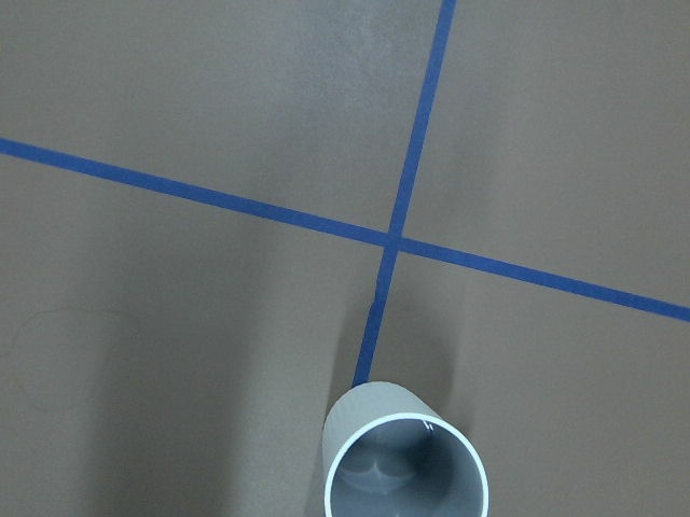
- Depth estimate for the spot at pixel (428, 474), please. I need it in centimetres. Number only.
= 33.0
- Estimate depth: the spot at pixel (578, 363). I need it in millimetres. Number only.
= 360
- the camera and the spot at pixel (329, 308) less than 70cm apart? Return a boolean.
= true
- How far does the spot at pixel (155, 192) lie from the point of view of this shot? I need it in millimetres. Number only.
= 336
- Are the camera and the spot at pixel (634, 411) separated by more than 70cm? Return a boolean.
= false
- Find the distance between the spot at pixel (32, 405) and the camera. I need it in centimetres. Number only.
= 32.2
